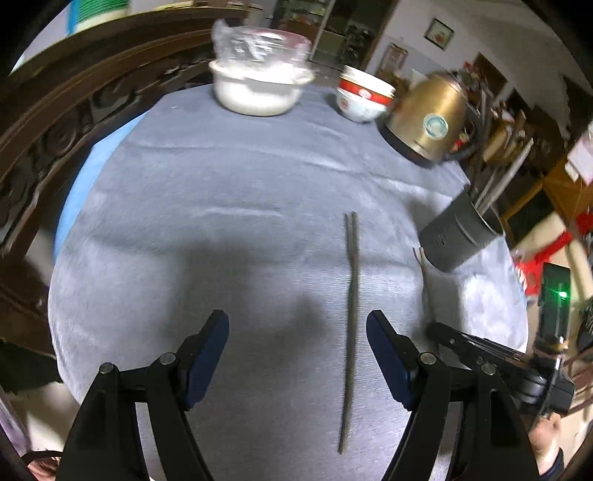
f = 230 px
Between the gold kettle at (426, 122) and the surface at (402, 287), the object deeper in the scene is the gold kettle at (426, 122).
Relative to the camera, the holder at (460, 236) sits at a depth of 0.22 m.
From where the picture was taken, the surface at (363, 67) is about 3.11 m away.
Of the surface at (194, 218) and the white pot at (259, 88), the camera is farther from the white pot at (259, 88).
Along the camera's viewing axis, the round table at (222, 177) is 0.24 m out.
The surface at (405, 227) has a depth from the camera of 0.28 m.
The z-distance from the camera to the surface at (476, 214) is 0.19 m.
